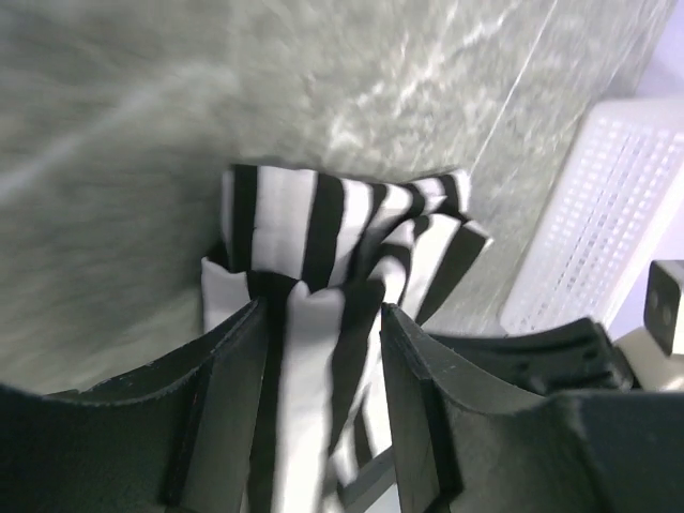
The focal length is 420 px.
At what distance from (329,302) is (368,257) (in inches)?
1.85

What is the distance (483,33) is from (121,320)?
23.1 cm

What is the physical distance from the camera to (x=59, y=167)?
0.111 metres

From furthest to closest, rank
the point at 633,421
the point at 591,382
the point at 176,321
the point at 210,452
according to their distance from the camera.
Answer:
the point at 591,382 → the point at 176,321 → the point at 210,452 → the point at 633,421

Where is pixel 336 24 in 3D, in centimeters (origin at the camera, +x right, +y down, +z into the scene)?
(-0.2, -8.7, 15.7)

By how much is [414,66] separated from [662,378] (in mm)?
198

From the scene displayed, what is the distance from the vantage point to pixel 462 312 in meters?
0.422

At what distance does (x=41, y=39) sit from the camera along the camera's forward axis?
3.84 inches

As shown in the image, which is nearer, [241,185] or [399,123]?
[241,185]

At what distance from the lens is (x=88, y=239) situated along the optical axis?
124mm

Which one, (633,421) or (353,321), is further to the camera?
(353,321)

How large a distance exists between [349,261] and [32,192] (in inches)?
4.57

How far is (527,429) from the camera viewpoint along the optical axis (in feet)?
0.131

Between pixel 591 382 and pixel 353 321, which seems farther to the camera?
pixel 591 382

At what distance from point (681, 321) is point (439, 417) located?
20.8 centimetres

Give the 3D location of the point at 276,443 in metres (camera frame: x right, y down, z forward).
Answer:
(-0.026, 0.074, 0.163)

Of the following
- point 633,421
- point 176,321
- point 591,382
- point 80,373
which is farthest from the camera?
point 591,382

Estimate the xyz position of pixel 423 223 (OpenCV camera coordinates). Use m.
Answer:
(0.039, -0.016, 0.204)

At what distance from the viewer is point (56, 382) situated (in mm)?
136

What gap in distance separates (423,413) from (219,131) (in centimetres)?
11.2

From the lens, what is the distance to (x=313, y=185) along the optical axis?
0.159 m

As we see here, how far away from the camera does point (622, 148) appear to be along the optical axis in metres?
0.402

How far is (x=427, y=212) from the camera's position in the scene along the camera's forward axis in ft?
0.756
